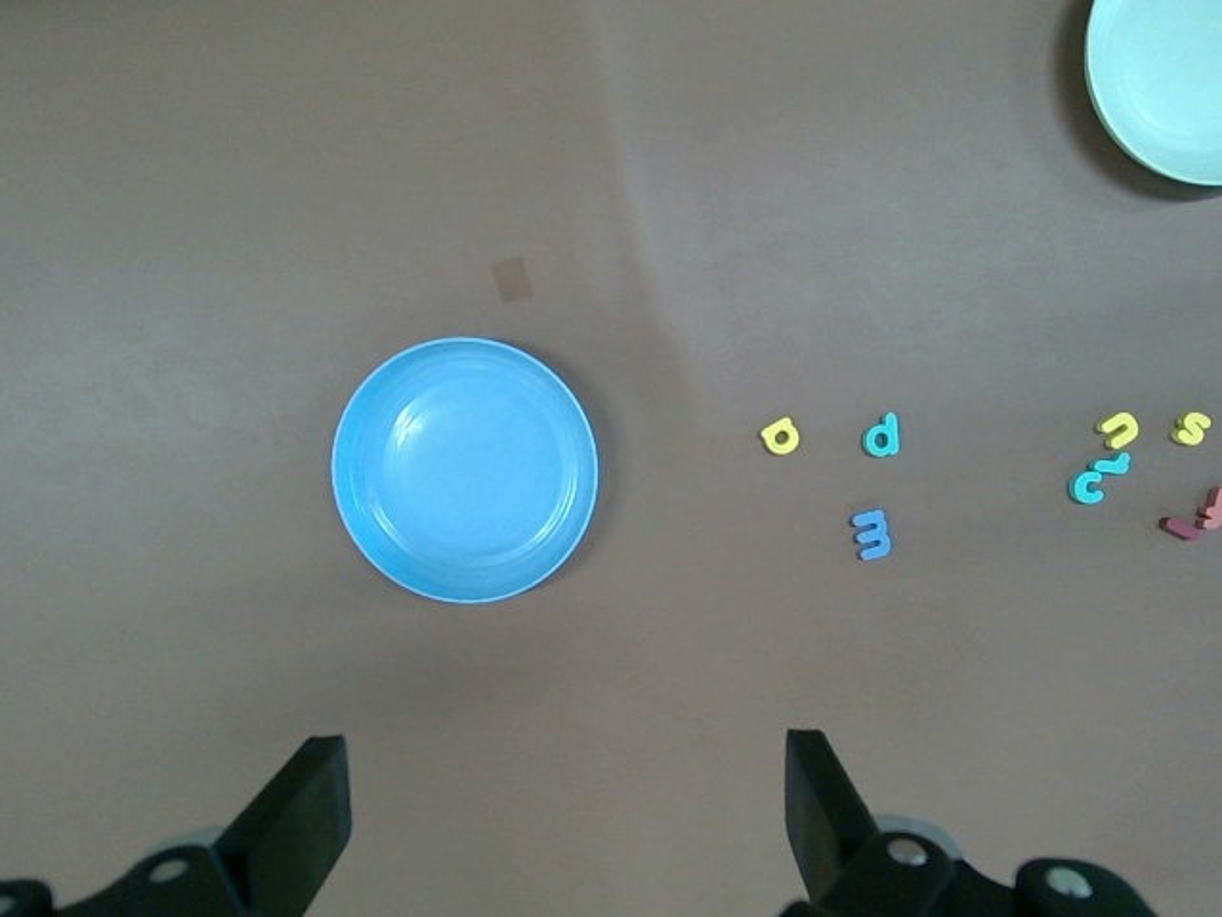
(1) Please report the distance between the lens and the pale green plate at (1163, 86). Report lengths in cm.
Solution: 52.9cm
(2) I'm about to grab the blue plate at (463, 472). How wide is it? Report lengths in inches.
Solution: 7.8in
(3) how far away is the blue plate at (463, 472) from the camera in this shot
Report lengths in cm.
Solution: 56.7cm
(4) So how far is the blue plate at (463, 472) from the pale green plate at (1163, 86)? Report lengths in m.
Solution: 0.583m
